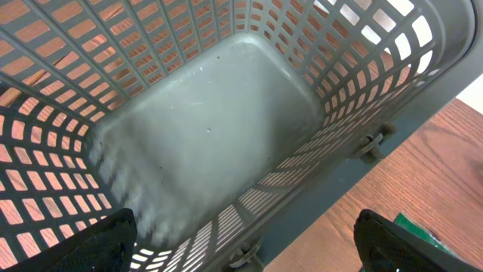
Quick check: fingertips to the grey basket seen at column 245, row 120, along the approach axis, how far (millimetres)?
approximately 307 mm
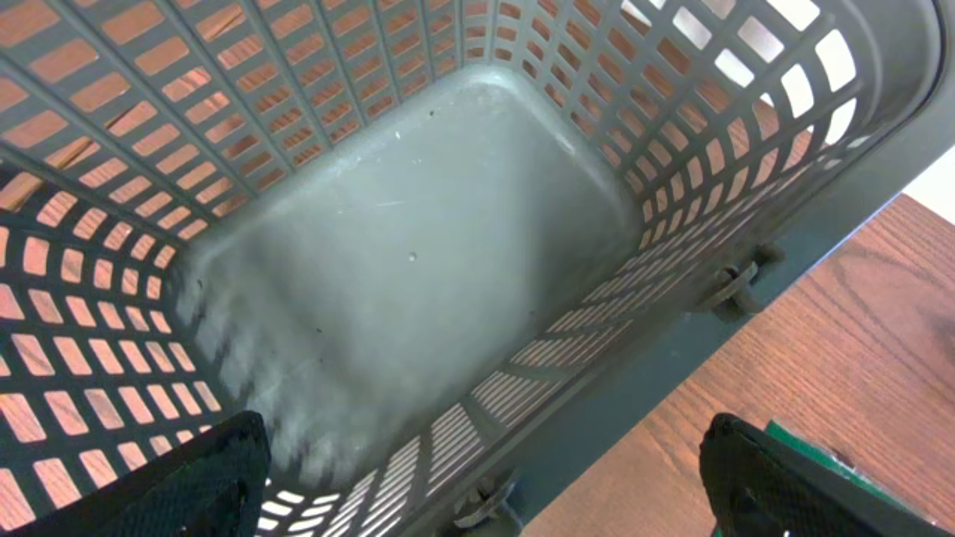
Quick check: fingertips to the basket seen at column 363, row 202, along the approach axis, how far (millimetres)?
approximately 324 mm
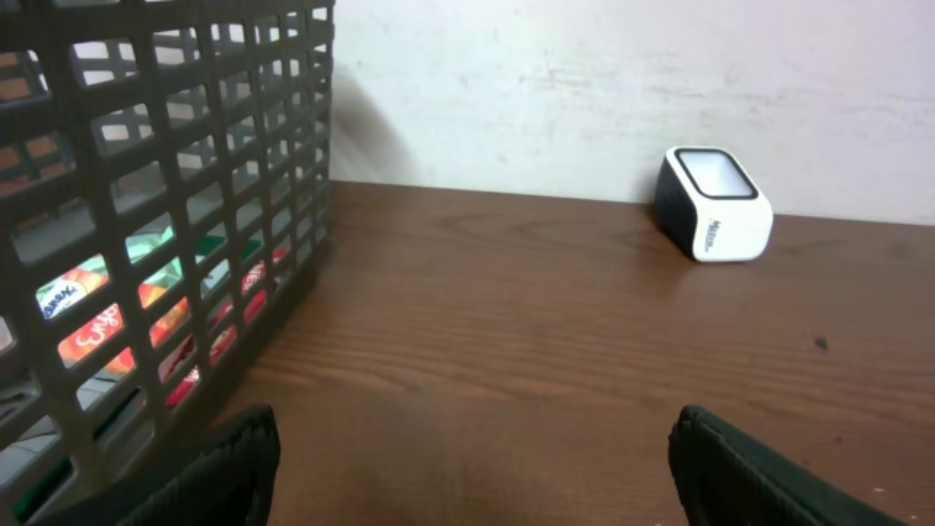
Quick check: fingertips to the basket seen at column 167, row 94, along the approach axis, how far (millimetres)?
approximately 134 mm
